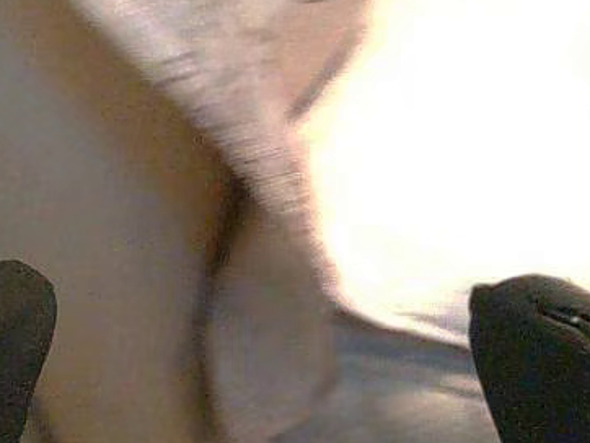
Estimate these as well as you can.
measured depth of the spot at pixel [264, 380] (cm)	41
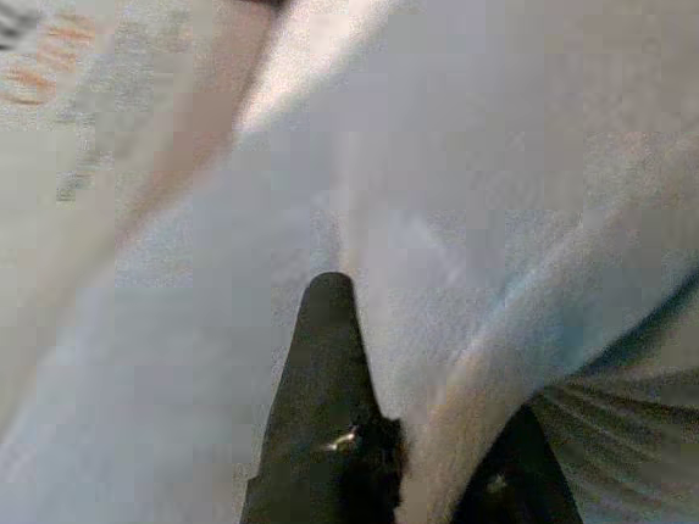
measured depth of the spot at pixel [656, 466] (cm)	8
